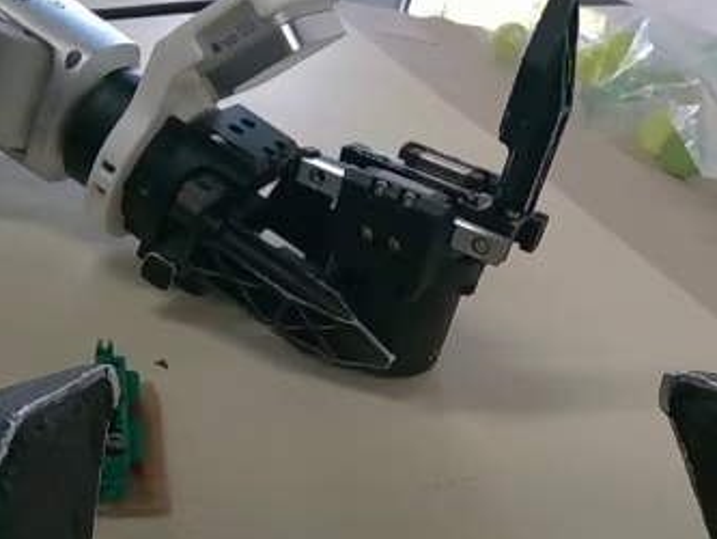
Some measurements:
1. Which is at a greater distance from the camera, the point at column 390, row 164 or the point at column 636, row 126?
point at column 636, row 126
2. The point at column 29, row 67: more than 70cm from the lens or not? Yes or no?
No.
3. How far does the point at column 304, row 298 lie from the point of view of this shot? Use centimetres. Just the number.
27.3
4. Give me the depth of the point at column 186, row 352. Use centimetres. Just the number.
26.1
5. Tell me how far into the scene the point at column 46, row 151 sits, measured from the camera. Use centimetres. Just the number.
29.8
6. Taking depth into account, what's the distance between the point at column 390, row 164 and the point at column 186, row 352? Use centimetres. Just the number.
8.9
7. what is distance between the point at column 636, row 126 and the point at column 304, row 298
Use centimetres. Just the number.
36.7
